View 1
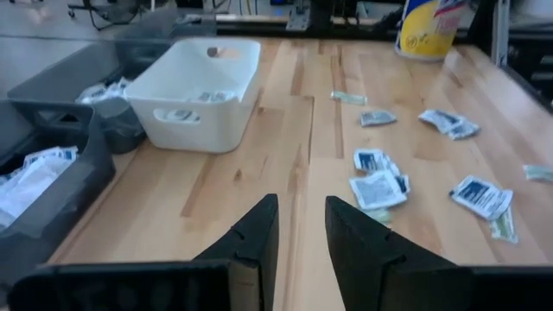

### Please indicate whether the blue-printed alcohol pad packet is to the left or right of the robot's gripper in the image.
right

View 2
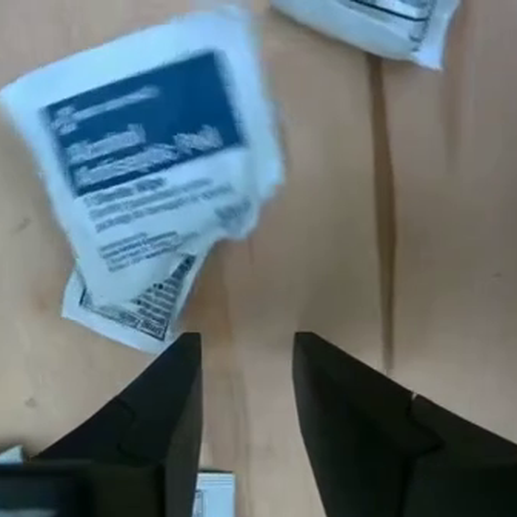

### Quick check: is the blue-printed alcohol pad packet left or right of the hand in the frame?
left

